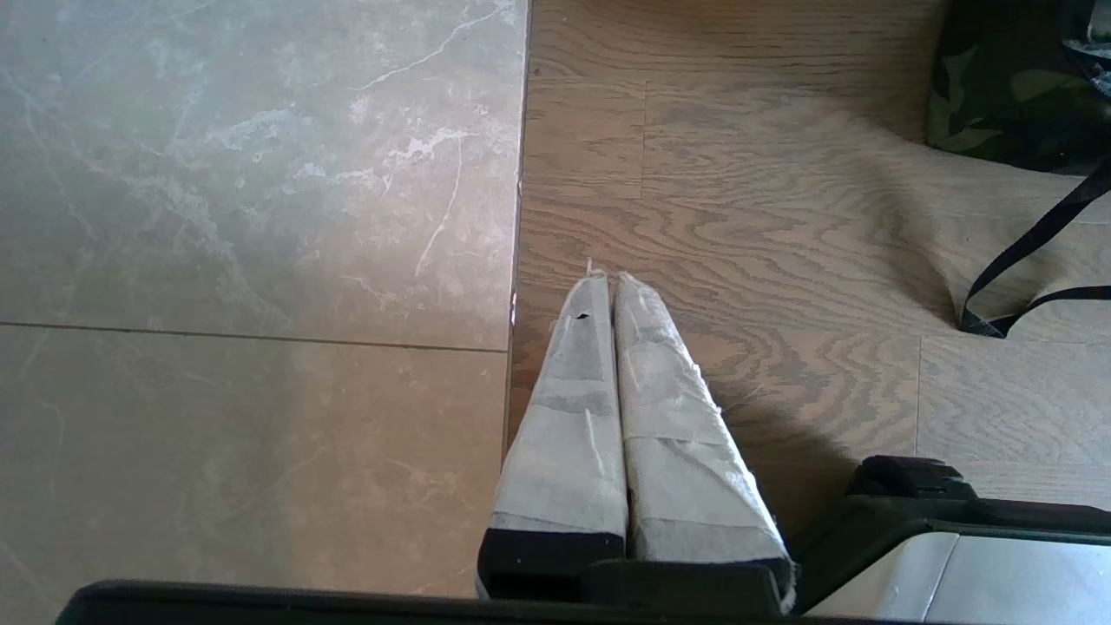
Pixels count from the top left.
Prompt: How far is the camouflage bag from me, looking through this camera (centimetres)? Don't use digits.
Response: forty-eight centimetres

